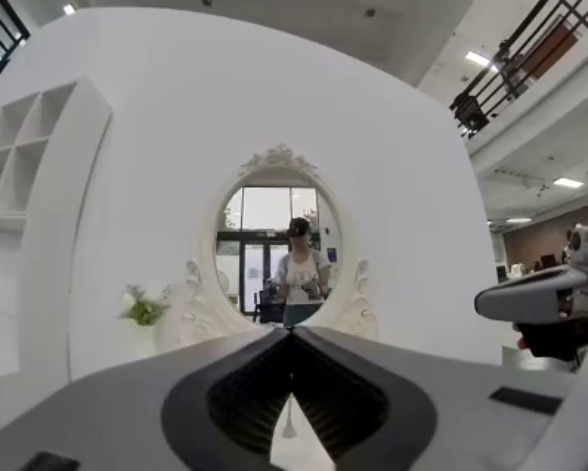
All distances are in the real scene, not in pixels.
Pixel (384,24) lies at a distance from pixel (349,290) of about 5495 millimetres.
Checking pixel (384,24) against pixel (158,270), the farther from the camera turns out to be pixel (384,24).
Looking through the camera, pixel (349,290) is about 758 millimetres away.
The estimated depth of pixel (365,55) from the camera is 4099 millimetres.
